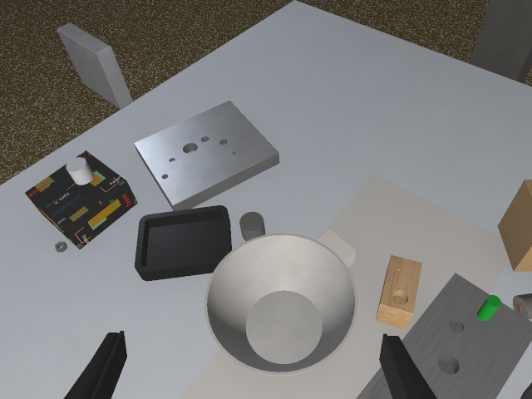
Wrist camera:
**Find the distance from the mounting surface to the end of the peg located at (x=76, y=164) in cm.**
2.6

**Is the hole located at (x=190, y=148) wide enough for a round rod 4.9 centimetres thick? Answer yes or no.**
no

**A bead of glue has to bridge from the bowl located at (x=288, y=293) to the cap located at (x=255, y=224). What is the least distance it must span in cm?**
5.9

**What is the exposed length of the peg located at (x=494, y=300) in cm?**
3.0

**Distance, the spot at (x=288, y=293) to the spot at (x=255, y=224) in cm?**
9.6

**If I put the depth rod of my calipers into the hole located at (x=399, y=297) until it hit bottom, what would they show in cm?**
1.3

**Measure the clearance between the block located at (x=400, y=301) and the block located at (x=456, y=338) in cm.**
1.0

